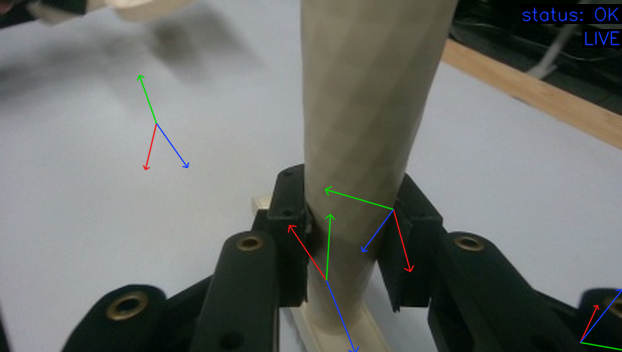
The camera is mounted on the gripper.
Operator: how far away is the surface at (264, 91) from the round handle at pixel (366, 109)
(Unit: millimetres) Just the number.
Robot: 338
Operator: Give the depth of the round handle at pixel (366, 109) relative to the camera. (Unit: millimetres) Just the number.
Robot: 58
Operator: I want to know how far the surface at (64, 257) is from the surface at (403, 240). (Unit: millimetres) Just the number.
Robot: 272
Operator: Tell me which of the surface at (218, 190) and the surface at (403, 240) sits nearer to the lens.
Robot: surface at (403, 240)
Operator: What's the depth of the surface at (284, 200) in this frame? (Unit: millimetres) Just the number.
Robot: 85
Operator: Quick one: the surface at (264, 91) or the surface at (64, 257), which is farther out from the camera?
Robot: surface at (264, 91)
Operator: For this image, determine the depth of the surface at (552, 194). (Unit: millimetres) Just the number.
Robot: 295
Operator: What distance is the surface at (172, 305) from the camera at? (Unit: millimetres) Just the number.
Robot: 64
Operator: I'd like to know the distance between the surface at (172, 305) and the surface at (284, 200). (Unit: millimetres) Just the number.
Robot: 35
